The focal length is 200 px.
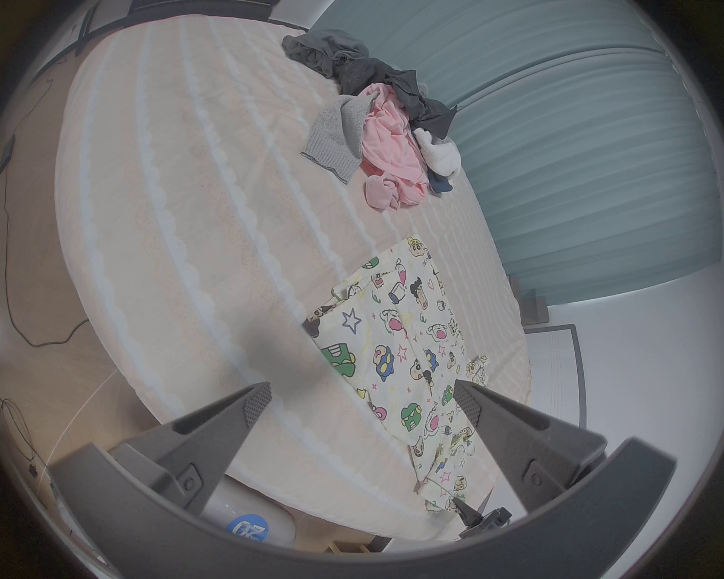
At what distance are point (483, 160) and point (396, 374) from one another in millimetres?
1518

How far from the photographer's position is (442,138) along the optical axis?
0.348 metres

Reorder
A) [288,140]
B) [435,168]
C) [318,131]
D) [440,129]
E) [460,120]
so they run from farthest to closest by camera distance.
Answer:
[460,120], [435,168], [440,129], [318,131], [288,140]

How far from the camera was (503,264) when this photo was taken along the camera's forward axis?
57.15 inches

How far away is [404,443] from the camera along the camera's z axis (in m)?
0.269

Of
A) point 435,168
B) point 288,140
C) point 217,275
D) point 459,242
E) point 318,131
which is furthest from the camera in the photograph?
point 459,242

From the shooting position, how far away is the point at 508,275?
1.477 metres

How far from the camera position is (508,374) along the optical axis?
67.6 centimetres

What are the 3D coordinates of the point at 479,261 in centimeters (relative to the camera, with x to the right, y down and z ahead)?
(48.9, -11.8, 73.0)

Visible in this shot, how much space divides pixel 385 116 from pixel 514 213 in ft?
4.605

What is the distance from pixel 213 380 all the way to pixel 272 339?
0.068 metres

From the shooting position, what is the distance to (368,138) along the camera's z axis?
10.88 inches

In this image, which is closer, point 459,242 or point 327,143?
point 327,143

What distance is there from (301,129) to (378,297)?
0.947ft

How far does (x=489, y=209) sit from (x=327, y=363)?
1.583 m

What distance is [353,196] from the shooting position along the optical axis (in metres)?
0.297

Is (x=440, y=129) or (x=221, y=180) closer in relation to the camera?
(x=221, y=180)

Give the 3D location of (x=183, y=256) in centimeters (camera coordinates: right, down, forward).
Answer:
(-16.0, -3.0, 13.7)

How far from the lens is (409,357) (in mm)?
301

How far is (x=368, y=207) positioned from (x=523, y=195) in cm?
141.8

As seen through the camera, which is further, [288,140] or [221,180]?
[288,140]

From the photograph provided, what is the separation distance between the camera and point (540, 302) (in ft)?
4.334

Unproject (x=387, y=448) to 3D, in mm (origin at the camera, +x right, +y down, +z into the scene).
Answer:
(40, 241, 245)
